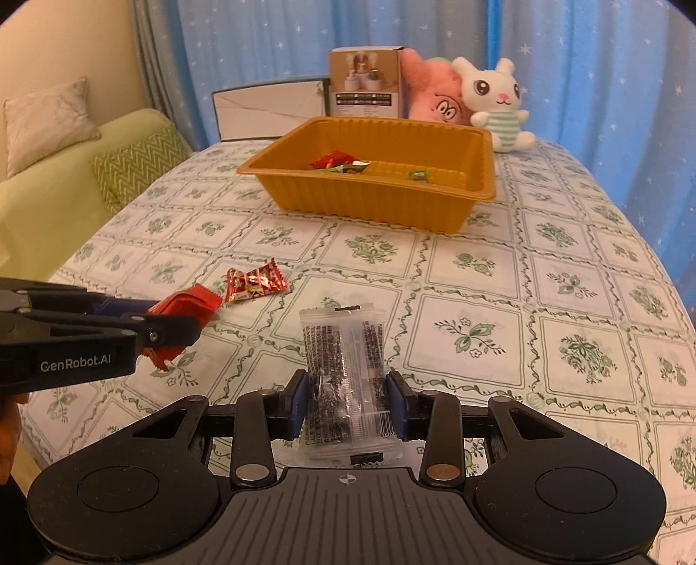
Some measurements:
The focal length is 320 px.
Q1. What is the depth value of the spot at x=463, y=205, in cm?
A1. 27.9 centimeters.

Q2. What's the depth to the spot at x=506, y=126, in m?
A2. 0.462 meters.

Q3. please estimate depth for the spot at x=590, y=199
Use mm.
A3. 370 millimeters.

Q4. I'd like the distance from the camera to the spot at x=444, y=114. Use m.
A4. 0.505 meters.

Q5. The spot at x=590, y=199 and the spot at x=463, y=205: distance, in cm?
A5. 28.2 centimeters.

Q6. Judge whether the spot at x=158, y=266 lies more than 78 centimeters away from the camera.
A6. Nope.

